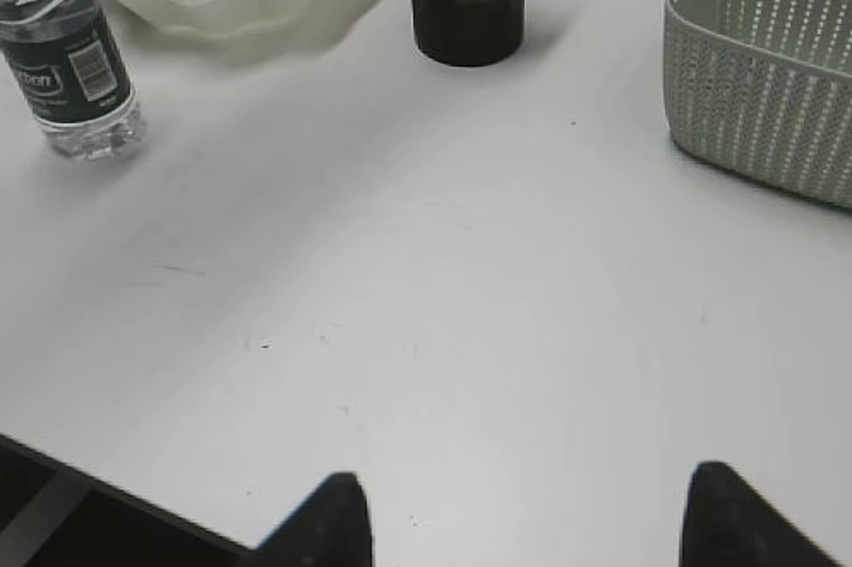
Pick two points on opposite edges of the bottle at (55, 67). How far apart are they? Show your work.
Real size ≈ 5.6 cm
Opposite edges: (18, 81), (116, 45)
Size in pixels = √((116 − 18)² + (81 − 45)²) = 104 px
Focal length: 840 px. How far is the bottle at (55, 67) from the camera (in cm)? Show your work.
Distance from the camera = focal length × real size ÷ size in pixels = 840 × 5.6 ÷ 104 = 45.2 cm
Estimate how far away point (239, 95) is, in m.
0.56
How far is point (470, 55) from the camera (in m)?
0.58
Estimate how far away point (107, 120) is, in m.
0.50
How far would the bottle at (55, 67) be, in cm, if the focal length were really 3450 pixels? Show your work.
Distance from the camera = focal length × real size ÷ size in pixels = 3450 × 5.6 ÷ 104 = 185.8 cm
